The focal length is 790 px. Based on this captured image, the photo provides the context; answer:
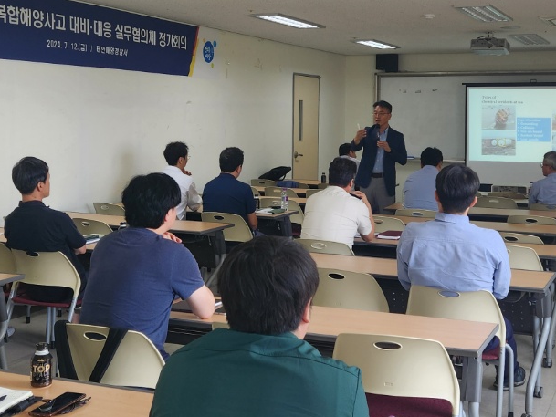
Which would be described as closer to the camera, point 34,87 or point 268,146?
point 34,87

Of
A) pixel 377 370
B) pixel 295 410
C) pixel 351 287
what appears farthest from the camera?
pixel 351 287

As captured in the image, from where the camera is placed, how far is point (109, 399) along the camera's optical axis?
2.42m

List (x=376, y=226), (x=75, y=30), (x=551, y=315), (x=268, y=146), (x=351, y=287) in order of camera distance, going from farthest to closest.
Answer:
1. (x=268, y=146)
2. (x=75, y=30)
3. (x=376, y=226)
4. (x=551, y=315)
5. (x=351, y=287)

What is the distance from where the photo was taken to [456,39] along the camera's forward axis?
1090 cm

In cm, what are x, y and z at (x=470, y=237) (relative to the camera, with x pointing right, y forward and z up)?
(91, 371, -14)

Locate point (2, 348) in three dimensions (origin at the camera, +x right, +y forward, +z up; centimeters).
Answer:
(-165, 483, -83)

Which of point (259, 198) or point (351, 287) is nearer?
point (351, 287)

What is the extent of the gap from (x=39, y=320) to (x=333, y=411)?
5381 mm

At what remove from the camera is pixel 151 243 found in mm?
2980

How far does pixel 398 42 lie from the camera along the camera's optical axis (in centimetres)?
1134

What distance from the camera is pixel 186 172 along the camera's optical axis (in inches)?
343

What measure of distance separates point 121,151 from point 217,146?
1.94 m

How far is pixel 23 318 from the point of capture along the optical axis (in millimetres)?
6511

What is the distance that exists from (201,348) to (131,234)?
1.42m

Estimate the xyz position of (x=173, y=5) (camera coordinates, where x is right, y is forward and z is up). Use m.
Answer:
(-1.05, 7.83, 2.05)

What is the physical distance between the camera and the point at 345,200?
17.1 ft

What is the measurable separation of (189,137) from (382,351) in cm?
693

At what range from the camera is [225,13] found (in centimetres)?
835

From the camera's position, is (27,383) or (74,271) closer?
(27,383)

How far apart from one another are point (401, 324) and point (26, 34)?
204 inches

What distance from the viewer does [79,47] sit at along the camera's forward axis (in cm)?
773

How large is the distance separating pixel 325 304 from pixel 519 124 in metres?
9.23
